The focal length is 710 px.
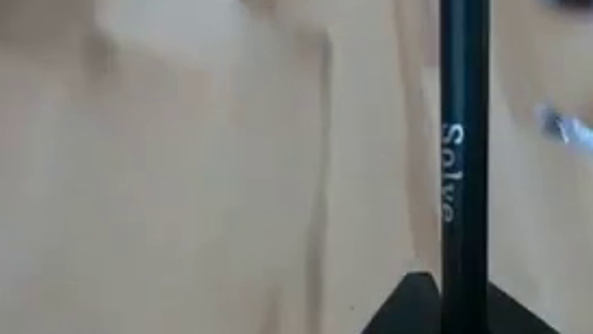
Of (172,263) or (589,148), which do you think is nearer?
(172,263)

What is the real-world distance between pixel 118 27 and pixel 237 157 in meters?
0.068

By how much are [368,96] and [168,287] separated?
0.405ft

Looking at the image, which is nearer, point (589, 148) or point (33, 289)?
point (33, 289)

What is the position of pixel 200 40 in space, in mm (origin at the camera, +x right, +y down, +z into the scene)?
(-35, -48, 273)

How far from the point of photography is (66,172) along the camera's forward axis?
21.3cm

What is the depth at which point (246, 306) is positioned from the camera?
201mm

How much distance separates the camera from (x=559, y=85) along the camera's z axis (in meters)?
0.341

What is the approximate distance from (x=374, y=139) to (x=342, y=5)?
0.275 feet

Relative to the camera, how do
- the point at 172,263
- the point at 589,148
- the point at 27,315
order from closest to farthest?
the point at 27,315
the point at 172,263
the point at 589,148

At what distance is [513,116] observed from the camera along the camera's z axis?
30.9cm

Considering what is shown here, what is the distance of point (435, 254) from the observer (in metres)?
0.237

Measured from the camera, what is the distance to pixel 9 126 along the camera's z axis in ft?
0.713

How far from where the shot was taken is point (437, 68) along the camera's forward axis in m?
0.314

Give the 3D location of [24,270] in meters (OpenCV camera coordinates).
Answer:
(-0.068, 0.026, 0.188)

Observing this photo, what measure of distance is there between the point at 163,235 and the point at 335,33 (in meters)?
0.135

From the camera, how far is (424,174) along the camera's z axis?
0.262 meters

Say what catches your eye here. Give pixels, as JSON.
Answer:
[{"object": "brush", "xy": [459, 116]}]
